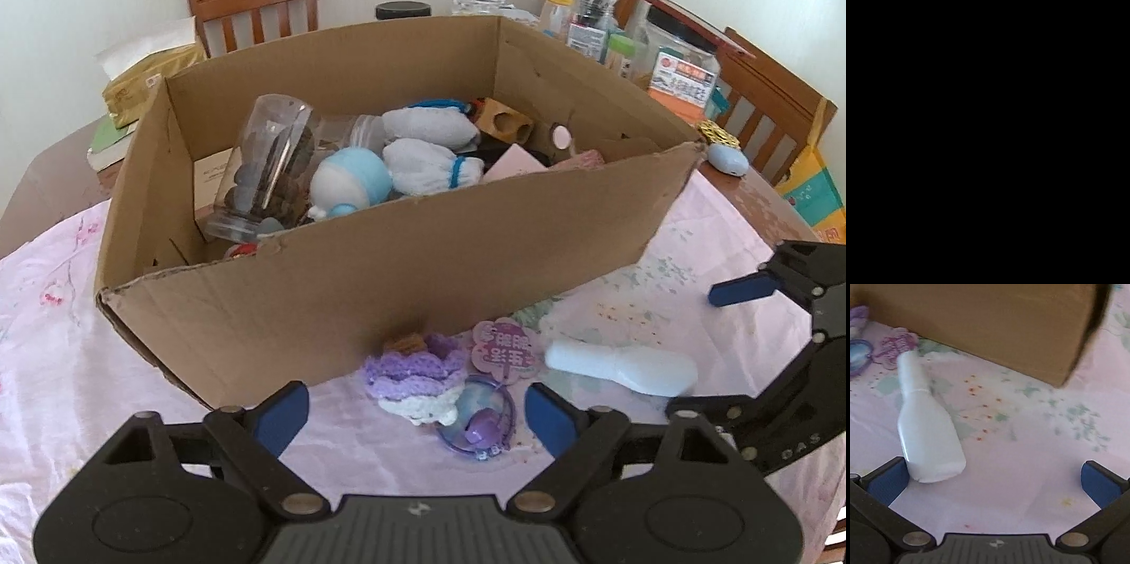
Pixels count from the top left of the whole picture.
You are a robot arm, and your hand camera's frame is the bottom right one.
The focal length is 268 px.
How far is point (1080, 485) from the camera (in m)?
0.146
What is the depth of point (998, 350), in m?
0.178
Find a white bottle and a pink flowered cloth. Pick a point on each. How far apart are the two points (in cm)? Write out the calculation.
White bottle: at (927, 426), depth ≈ 14.7 cm
Pink flowered cloth: at (1113, 405), depth ≈ 17.6 cm
Offset across the image ≈ 12.2 cm
Depth offset = 17.6 - 14.7 = 2.9 cm
Total distance = √(offset across the image² + depth offset²) = √(12.2² + 2.9²) = 12.5 cm
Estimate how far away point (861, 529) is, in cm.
5.3
